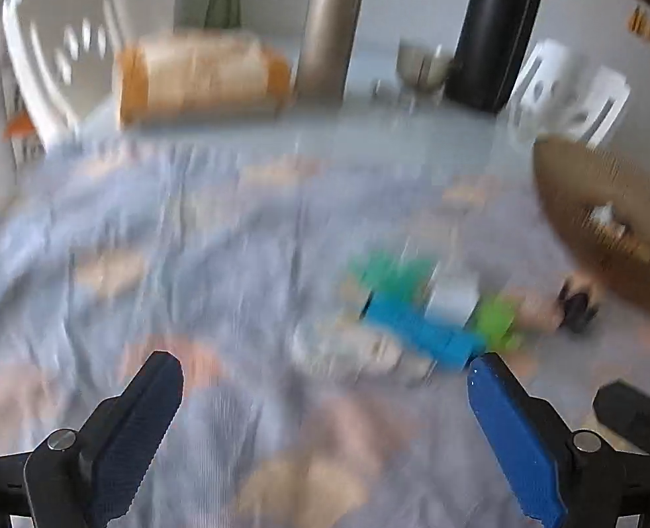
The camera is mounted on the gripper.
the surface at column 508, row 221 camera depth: 0.364m.
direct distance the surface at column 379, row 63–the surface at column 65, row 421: 0.835m.
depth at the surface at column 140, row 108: 0.364m.
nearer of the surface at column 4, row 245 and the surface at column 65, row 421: The surface at column 65, row 421.
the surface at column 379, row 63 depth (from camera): 0.780m.
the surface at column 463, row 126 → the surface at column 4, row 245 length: 0.585m.
